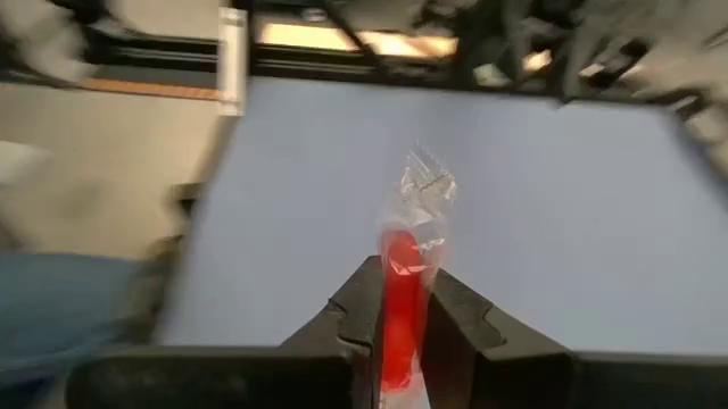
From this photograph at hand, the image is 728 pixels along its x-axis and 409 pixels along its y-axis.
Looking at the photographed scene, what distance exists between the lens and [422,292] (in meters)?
0.088

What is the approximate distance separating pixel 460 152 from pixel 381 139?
0.115m

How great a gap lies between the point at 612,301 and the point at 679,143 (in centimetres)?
38.0

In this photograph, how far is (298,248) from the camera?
40.8cm

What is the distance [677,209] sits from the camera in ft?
1.665

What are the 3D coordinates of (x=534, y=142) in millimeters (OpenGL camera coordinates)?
(256, 98, -567)

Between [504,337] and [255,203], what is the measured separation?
41.0 cm

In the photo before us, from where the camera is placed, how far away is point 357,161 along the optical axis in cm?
50.2

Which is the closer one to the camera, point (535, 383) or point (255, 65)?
point (535, 383)

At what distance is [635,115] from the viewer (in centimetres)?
64.5

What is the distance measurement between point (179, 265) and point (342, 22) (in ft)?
1.355

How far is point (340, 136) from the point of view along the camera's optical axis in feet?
1.742

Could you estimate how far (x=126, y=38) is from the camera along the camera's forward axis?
0.601 metres

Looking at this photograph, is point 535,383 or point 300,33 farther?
point 300,33

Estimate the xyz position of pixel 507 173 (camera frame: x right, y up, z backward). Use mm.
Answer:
(197, 47, -519)

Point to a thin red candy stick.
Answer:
[398,273]

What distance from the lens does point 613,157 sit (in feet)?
1.853

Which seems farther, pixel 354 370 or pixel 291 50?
pixel 291 50
